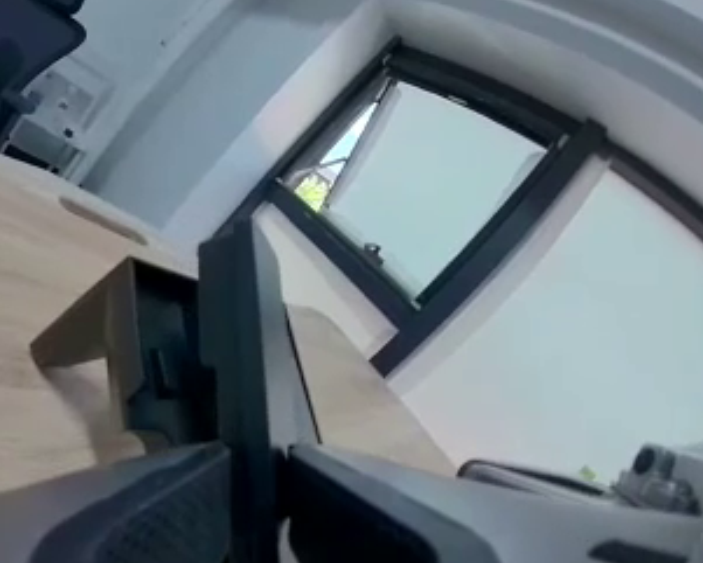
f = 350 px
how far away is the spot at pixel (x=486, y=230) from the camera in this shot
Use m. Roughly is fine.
1.09
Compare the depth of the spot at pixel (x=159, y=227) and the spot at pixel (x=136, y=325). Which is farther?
spot at pixel (x=159, y=227)
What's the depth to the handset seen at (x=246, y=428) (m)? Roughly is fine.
0.10
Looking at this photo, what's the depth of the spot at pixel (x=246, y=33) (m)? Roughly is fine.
1.43
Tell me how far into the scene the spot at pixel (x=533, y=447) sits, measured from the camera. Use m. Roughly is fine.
0.97
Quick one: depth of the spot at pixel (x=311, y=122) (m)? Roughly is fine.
1.41
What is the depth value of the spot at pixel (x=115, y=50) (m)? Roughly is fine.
1.38
